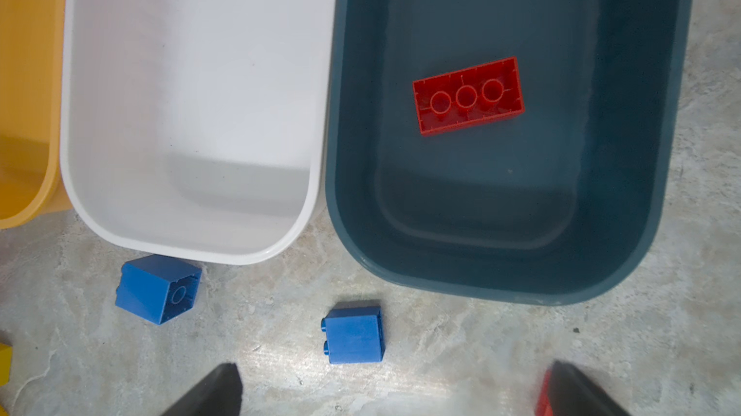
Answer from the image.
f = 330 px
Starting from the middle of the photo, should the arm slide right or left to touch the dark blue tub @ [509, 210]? Right
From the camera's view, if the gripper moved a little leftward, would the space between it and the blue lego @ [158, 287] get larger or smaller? Smaller
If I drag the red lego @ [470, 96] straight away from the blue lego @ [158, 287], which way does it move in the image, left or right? Right
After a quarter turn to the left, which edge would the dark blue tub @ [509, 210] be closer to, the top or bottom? Top
